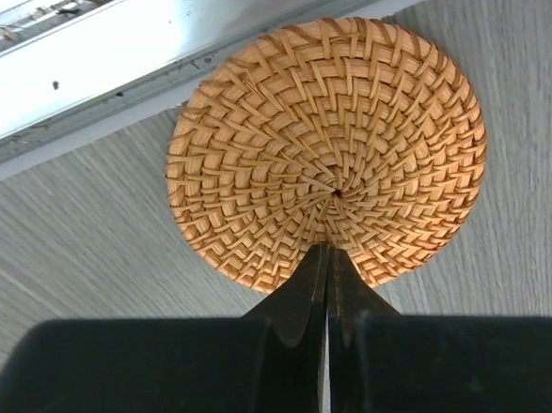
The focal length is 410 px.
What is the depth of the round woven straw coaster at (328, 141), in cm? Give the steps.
True span ≈ 10.1 cm
Edges: (167, 162), (485, 145)
Span in the image = √((485 - 167)² + (162 - 145)²) = 318 px
Depth = focal length · true span / span in the image = 410 · 10.1 / 318 = 13.0 cm
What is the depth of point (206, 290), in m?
0.161
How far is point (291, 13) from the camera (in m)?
0.121
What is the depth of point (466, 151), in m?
0.134
